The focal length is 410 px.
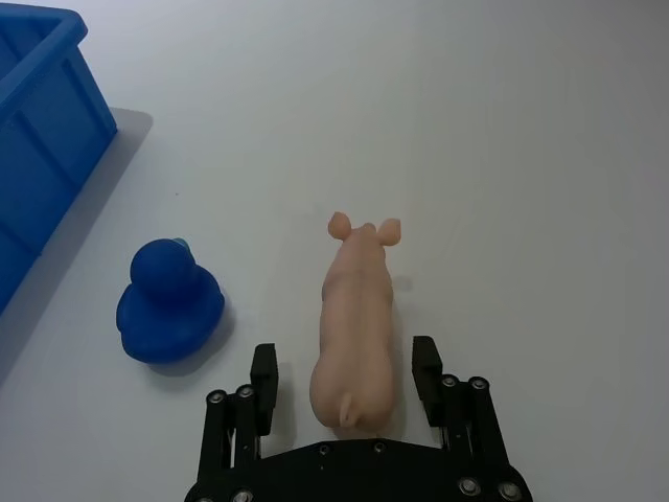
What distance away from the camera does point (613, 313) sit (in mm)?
198

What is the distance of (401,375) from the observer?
181 mm

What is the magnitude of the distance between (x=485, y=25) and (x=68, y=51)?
32.5 centimetres

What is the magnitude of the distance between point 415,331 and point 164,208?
0.513 feet

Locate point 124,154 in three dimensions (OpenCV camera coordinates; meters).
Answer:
(-0.135, -0.063, 0.266)

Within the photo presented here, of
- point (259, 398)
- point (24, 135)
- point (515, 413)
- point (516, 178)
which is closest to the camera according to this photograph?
point (259, 398)

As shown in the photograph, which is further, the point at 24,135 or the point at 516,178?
the point at 516,178

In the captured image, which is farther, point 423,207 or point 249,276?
point 423,207

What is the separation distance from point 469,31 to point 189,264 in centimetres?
32.2

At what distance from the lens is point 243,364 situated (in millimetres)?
184

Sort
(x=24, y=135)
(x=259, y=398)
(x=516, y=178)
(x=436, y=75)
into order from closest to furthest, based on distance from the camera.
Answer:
(x=259, y=398), (x=24, y=135), (x=516, y=178), (x=436, y=75)

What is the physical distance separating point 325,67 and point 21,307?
258 millimetres

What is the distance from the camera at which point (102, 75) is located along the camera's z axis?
320 mm

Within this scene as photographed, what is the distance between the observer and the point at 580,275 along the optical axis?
21.1 centimetres

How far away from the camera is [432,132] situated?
276 mm

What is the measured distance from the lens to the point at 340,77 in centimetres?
31.5

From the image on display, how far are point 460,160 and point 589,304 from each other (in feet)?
0.369

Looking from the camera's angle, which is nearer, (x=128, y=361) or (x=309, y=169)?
(x=128, y=361)

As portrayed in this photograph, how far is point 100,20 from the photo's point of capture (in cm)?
36.9

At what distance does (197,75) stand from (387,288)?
0.249 meters

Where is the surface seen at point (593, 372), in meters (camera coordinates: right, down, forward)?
(0.116, 0.054, 0.182)

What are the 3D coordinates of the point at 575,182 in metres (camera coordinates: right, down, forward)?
(0.148, -0.042, 0.249)

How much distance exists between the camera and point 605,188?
246 mm
